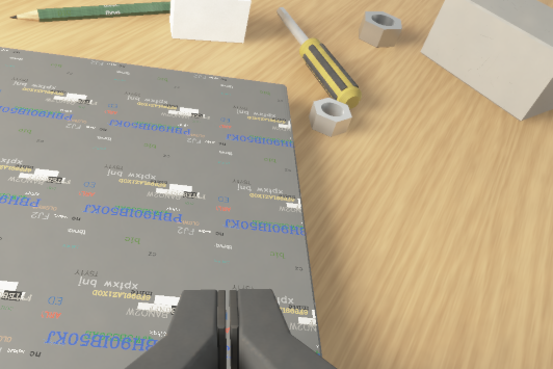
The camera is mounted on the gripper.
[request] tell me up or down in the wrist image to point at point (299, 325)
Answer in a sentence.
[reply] To face point (299, 325) head-on, the arm should shift in its camera frame down.
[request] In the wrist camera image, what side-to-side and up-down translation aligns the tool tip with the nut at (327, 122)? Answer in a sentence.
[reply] Centering the claw on the nut at (327, 122) means moving it 5.3 centimeters right and 3.5 centimeters up.
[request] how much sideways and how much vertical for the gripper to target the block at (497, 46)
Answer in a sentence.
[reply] The sideways and vertical offset from the gripper's axis to the block at (497, 46) is 16.5 centimeters right and 7.5 centimeters up.
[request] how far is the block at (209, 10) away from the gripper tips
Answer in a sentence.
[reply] The block at (209, 10) is located 22.7 centimeters from the end effector's fingertips.
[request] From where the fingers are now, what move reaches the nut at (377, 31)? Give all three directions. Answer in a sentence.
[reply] In the tool frame, the nut at (377, 31) is offset from the fingertips by 10.4 centimeters right, 8.5 centimeters up and 24.0 centimeters forward.
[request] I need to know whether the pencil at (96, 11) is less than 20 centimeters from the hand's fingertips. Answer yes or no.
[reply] no
